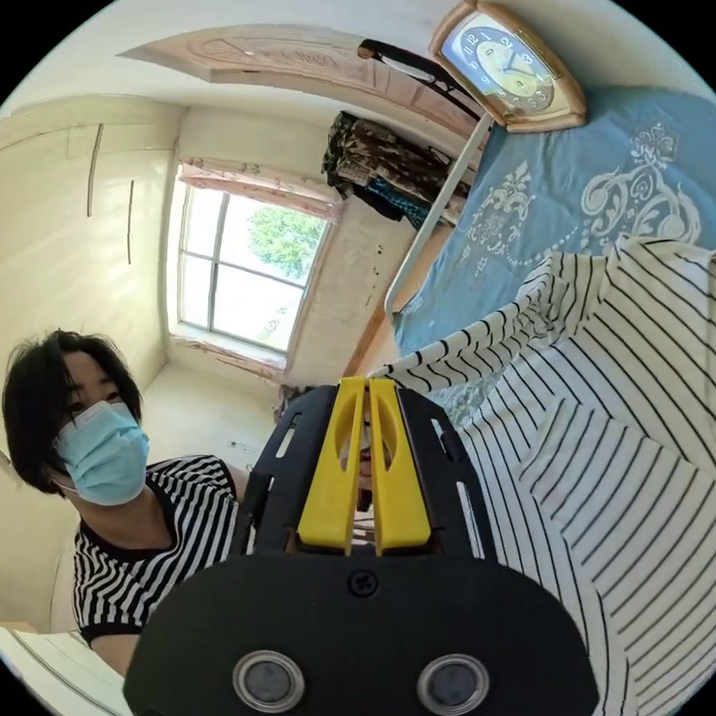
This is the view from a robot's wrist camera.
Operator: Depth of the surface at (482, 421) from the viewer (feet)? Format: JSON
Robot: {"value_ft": 1.5}
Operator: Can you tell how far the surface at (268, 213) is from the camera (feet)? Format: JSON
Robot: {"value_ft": 10.3}
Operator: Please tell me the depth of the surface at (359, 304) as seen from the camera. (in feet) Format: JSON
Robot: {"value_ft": 12.4}
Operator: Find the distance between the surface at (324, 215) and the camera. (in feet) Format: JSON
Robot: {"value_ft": 9.5}
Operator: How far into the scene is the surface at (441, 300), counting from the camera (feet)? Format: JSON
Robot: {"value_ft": 2.7}
